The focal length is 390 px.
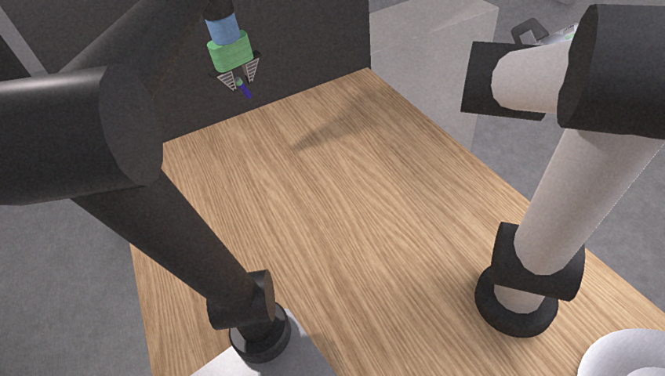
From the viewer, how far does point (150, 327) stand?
68.4 centimetres

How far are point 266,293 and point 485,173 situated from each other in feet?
1.808

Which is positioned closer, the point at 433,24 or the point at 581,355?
the point at 581,355

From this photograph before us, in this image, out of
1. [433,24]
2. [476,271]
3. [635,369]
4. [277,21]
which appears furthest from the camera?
[433,24]

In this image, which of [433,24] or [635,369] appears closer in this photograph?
[635,369]

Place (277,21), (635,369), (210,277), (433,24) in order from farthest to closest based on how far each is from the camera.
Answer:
(433,24) > (277,21) > (635,369) > (210,277)

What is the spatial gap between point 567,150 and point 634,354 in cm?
41.2

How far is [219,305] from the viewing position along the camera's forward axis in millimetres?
486

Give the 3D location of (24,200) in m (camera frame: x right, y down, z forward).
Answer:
(-0.177, 0.007, 0.226)

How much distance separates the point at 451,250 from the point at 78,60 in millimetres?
639

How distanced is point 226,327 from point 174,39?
0.375 metres

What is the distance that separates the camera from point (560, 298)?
0.524 m

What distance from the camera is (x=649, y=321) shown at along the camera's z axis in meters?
0.605

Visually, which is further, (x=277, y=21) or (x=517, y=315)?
(x=277, y=21)

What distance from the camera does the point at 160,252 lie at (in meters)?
0.328

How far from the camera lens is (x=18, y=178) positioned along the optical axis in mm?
210

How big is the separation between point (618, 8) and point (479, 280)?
0.467m

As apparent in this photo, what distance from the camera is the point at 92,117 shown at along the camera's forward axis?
200mm

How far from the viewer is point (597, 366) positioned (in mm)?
559

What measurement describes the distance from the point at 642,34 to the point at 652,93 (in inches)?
1.53

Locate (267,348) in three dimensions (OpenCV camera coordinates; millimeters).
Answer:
(-100, 246, 601)

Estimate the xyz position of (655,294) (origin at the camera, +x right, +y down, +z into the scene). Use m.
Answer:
(1.113, 0.369, 1.357)

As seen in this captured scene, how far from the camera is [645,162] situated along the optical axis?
0.323m
